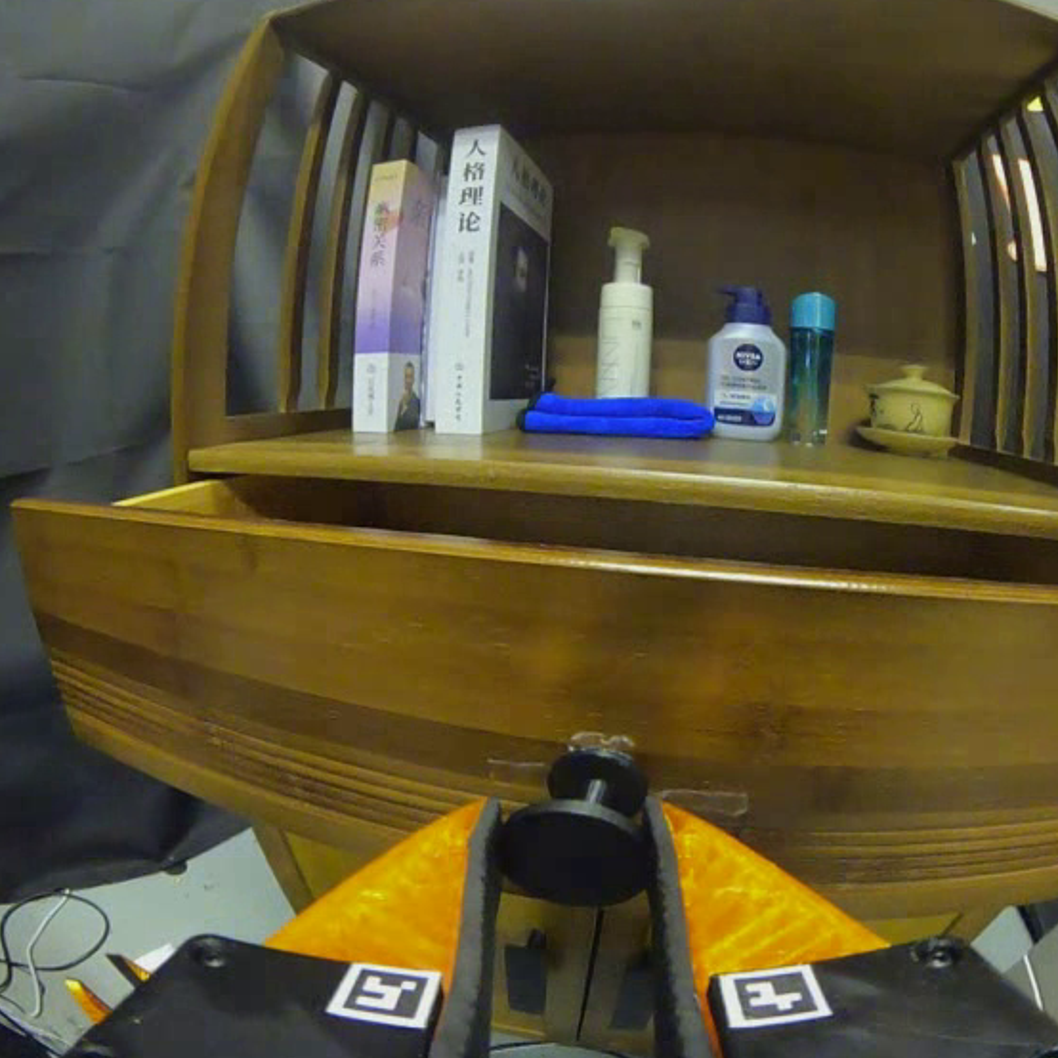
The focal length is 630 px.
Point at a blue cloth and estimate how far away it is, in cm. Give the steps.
Pixel: (677, 419)
Opposite edges: (526, 412), (711, 420)
Span in the image = sqrt((711 - 526)**2 + (420 - 412)**2) = 185 px
Actual span ~ 13.7 cm
Distance = focal length * actual span / span in the image = 630 * 13.7 / 185 = 46.7 cm
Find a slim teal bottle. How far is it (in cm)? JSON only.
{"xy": [812, 310], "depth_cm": 45.2}
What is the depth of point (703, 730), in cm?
16.0
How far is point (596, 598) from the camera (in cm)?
15.3
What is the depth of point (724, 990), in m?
0.062
